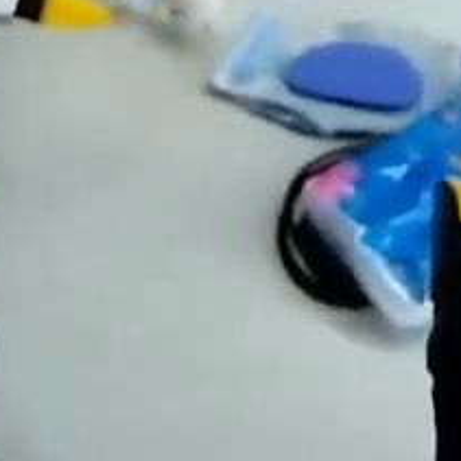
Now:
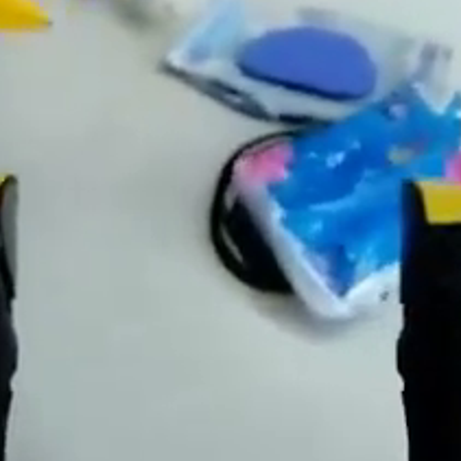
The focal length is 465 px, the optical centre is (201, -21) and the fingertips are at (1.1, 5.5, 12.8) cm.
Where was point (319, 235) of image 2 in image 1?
[390, 248]
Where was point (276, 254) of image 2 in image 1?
[352, 269]
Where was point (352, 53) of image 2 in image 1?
[396, 64]
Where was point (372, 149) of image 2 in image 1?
[433, 159]
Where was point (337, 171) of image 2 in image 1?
[403, 183]
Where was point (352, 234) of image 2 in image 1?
[421, 245]
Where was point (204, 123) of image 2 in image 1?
[256, 143]
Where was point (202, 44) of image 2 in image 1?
[244, 64]
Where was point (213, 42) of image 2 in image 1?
[255, 61]
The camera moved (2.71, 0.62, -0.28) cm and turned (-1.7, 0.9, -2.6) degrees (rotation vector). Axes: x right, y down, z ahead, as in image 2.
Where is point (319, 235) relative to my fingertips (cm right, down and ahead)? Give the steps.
Match in image 1: (390, 248)
Lens distortion: too large to triangulate
Depth ≈ 18.6 cm
Right of the camera ≈ 5.4 cm
Down from the camera ≈ 11.8 cm
From the fingertips = (right, down, depth) - fingertips = (5.4, 11.8, 18.6) - (1.1, 5.5, 12.8) = (4.3, 6.3, 5.8) cm
Would the fingertips close on that exact spot? no
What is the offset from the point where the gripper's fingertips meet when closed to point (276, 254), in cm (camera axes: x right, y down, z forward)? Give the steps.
Match in image 1: (352, 269)
Lens distortion: too large to triangulate
Depth ≈ 19.4 cm
Right of the camera ≈ 3.6 cm
Down from the camera ≈ 13.3 cm
From the fingertips = (right, down, depth) - fingertips = (3.6, 13.3, 19.4) - (1.1, 5.5, 12.8) = (2.5, 7.8, 6.6) cm
Would the fingertips close on that exact spot? no
